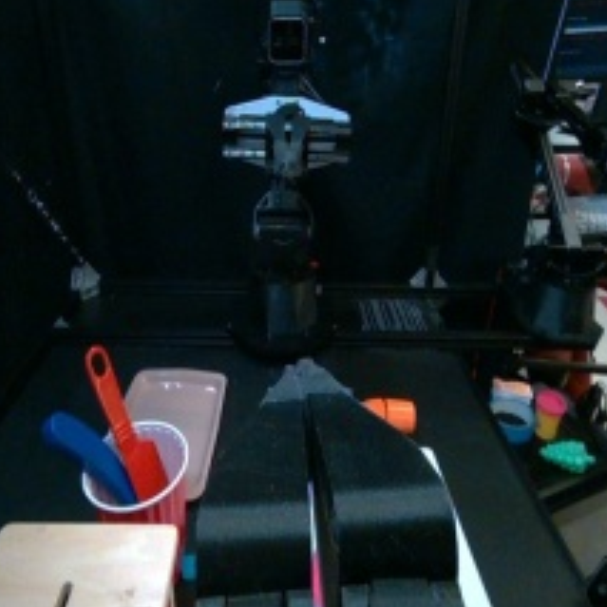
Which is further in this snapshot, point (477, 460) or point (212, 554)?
point (477, 460)

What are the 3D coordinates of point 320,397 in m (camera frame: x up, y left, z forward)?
(-0.019, -0.004, 0.119)

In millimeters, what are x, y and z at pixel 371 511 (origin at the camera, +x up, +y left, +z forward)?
(-27, -12, 77)

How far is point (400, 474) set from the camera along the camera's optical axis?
0.278 ft

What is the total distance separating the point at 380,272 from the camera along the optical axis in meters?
0.90

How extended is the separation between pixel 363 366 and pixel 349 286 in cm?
21.8

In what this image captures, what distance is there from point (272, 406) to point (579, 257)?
2.275 feet

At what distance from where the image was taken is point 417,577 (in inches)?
2.82

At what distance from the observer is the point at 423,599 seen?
0.07 meters

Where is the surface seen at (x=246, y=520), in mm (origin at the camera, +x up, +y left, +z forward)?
(-27, 9, 73)

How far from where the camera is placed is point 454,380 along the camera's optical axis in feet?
2.22

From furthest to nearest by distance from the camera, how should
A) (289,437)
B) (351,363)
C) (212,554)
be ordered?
(351,363) > (289,437) > (212,554)

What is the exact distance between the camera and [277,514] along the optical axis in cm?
7.4

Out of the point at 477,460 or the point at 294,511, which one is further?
the point at 477,460

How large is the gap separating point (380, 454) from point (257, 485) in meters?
0.03

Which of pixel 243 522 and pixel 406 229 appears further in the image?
pixel 406 229

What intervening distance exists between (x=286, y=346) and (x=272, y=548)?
0.63 m

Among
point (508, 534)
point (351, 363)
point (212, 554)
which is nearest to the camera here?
point (212, 554)

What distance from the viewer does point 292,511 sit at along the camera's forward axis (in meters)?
0.07

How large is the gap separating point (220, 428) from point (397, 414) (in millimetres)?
230

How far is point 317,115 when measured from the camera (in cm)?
54.0

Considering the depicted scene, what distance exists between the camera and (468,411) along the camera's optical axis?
62.2 cm

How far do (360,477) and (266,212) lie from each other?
602 mm
